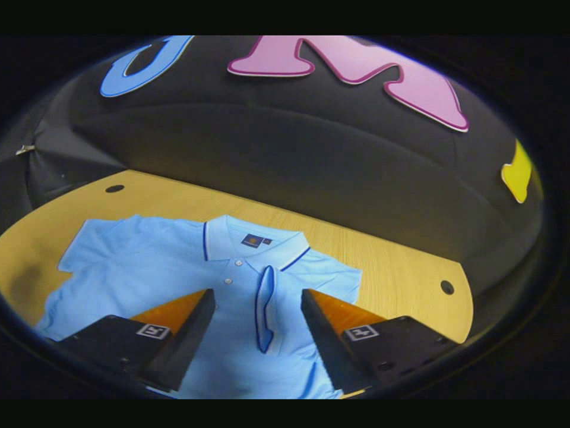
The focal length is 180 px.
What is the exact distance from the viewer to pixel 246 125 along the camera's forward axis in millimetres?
273

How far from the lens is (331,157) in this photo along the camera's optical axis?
0.29m

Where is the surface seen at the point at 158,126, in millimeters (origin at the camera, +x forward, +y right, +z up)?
(286, -280, 247)

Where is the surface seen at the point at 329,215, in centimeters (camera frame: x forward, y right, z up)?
(39.0, 9.8, -0.2)

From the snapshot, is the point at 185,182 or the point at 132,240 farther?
the point at 185,182

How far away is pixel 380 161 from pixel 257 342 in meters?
0.35

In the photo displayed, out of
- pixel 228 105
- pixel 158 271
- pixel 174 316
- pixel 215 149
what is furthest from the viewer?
pixel 215 149

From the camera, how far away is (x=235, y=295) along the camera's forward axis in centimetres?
20.0

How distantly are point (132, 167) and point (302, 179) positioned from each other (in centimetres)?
53.3

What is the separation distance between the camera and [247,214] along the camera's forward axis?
37.0 centimetres

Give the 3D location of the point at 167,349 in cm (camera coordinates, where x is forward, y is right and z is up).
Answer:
(4.1, -4.8, -6.7)

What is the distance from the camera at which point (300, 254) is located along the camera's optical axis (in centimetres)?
30.0

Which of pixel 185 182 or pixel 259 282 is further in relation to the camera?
pixel 185 182

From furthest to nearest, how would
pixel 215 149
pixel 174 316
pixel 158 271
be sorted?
pixel 215 149 → pixel 158 271 → pixel 174 316

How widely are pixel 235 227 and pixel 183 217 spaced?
0.343 ft

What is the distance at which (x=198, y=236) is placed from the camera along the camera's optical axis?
267 millimetres

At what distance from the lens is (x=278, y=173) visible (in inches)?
13.40

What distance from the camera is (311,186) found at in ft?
1.13

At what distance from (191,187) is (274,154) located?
236 mm

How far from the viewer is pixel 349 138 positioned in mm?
253

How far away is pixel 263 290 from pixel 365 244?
0.29m

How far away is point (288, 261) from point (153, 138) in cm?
45.3
